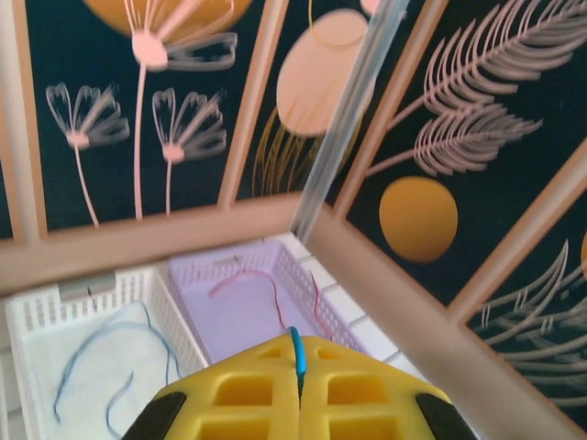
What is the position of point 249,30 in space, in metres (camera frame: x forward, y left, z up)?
(0.564, 0.067, 0.300)

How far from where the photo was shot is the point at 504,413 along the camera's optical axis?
675 millimetres

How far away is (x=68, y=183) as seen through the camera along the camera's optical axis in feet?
1.771

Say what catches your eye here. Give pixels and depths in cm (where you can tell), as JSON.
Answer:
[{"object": "lilac perforated plastic basket", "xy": [301, 275], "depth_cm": 74.7}, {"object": "white perforated plastic basket", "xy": [32, 316], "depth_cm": 52.5}, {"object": "thin blue wire", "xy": [299, 353]}, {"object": "curled red wire", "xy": [275, 302]}]

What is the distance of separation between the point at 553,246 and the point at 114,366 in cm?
71.4

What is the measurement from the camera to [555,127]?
21.54 inches

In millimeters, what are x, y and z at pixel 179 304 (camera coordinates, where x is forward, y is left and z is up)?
(629, 195, -144)

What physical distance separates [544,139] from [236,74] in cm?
50.2

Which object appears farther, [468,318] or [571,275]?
[468,318]

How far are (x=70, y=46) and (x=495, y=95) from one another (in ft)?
2.071

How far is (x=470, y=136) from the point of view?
2.111 ft

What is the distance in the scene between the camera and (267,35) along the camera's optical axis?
1.933 feet

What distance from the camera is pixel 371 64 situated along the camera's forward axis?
2.441ft

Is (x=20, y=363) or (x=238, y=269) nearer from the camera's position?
(x=20, y=363)

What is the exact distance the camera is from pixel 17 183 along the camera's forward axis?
1.626ft

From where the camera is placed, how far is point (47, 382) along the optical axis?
0.500 metres

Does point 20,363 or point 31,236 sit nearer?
point 20,363

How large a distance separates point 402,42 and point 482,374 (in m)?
0.664
